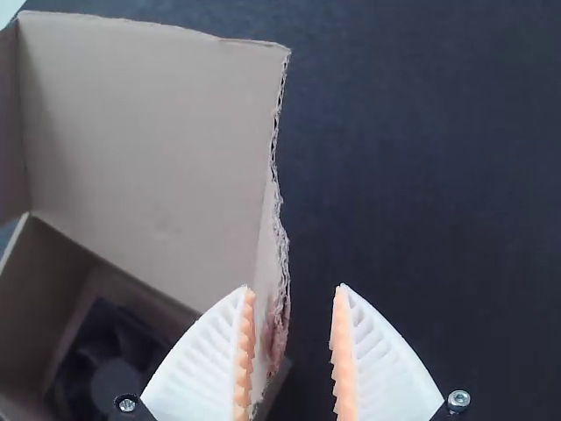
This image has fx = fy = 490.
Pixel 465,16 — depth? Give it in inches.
15 inches
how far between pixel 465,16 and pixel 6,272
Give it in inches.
17 inches
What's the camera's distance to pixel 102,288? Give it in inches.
13 inches
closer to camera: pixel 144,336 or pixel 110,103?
pixel 110,103
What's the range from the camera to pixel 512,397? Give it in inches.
10 inches
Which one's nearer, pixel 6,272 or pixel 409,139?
pixel 6,272
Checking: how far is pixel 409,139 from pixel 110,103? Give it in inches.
9 inches
